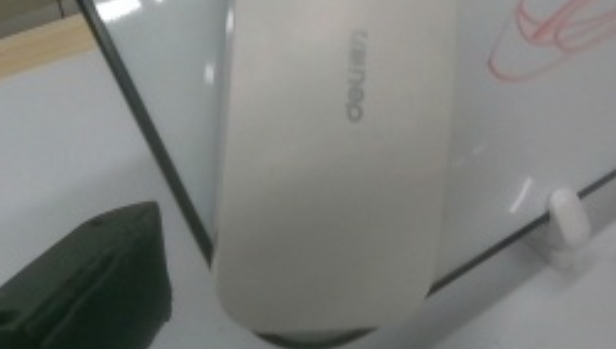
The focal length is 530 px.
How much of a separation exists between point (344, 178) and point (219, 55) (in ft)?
0.163

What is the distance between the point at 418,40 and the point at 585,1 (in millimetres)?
102

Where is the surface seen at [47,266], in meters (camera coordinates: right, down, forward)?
(-0.035, 0.012, 0.074)

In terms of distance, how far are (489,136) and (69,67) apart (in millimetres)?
268

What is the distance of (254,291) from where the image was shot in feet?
0.448

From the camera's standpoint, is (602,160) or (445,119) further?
(602,160)

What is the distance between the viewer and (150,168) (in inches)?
10.71

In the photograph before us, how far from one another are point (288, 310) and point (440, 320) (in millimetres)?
80

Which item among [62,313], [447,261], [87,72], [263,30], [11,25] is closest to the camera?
[62,313]

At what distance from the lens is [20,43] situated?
40.5 cm

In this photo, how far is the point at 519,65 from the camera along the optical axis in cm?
18.6

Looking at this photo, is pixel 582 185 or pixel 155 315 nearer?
pixel 155 315

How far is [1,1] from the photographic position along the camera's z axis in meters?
1.199

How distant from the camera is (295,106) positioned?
5.18 inches

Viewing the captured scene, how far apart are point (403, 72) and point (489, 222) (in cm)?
7.5

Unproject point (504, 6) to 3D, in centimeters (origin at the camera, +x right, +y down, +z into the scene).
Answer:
(6.9, -5.9, 18.3)

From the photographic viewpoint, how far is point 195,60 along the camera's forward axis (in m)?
0.148

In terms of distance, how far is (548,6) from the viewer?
18.9 cm

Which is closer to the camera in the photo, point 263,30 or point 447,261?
point 263,30

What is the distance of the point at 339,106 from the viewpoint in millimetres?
132

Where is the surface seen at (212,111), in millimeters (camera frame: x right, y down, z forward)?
(-26, -17, 149)

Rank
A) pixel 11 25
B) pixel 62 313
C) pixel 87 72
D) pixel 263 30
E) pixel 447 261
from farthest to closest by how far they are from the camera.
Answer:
pixel 11 25 > pixel 87 72 > pixel 447 261 > pixel 263 30 > pixel 62 313
